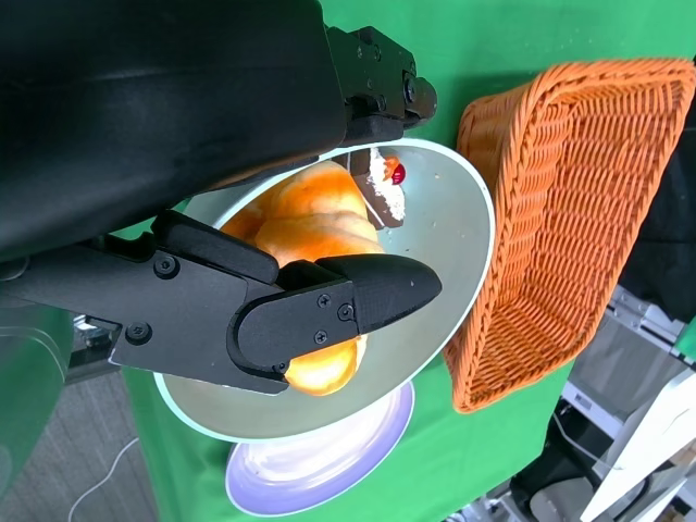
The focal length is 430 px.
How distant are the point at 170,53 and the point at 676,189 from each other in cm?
92.9

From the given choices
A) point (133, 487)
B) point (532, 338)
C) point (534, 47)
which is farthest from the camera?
point (133, 487)

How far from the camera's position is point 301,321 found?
12.0 cm

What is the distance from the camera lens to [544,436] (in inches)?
30.74

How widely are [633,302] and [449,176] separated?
0.854 metres

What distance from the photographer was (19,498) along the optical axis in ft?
3.489

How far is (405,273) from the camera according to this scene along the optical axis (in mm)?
144

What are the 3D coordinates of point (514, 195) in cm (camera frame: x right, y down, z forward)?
(10.0, -4.2, 26.6)

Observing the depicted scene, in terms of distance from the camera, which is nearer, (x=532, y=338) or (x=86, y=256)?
(x=86, y=256)

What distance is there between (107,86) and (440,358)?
454 millimetres

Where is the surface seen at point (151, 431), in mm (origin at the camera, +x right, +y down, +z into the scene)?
(-170, 141, 355)

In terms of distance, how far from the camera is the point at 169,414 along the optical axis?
347 mm

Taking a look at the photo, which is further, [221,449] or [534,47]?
[221,449]

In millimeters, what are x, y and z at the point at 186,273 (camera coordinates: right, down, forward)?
(-40, 3, 102)

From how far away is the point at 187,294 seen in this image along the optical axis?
10.3 centimetres

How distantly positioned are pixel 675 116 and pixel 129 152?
39.5cm

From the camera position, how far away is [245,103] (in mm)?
79

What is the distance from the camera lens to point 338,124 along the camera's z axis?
99mm

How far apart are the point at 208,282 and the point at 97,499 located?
1445 millimetres

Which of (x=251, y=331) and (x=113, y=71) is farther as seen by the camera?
(x=251, y=331)

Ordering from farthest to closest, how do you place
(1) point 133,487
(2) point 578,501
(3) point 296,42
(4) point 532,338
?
1. (2) point 578,501
2. (1) point 133,487
3. (4) point 532,338
4. (3) point 296,42

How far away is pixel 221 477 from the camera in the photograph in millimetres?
399

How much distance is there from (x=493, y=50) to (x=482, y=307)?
0.624 ft
